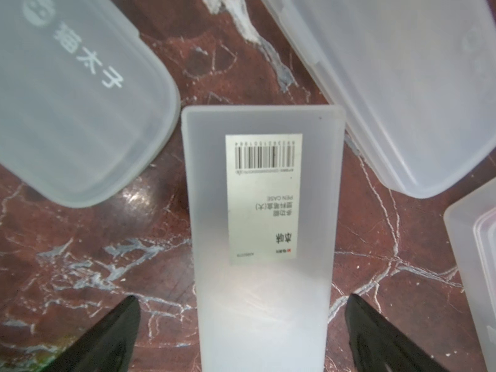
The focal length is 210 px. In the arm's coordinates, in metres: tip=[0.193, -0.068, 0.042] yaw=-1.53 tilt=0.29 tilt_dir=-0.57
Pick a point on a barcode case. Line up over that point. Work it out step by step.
Barcode case: pixel (261, 321)
Where the gripper would land: (238, 289)
Error right in the picture ~ 0.012 m
Error up in the picture ~ -0.021 m
Picture right, in the arm's axes = (cos(yaw), sin(yaw)) = (cos(-1.53), sin(-1.53)) = (0.041, -0.999)
Picture up, in the arm's axes = (-sin(yaw), cos(yaw)) = (0.999, 0.041)
Move = error right * picture right + error up * picture up = 0.012 * (0.041, -0.999) + (-0.021) * (0.999, 0.041) = (-0.020, -0.013) m
New position = tip + move = (0.193, -0.068) + (-0.020, -0.013) = (0.173, -0.081) m
Length of the move = sqrt((-0.020)**2 + (-0.013)**2) = 0.024 m
Lined up before the move (within 0.02 m)? 0.024 >= 0.02, so no
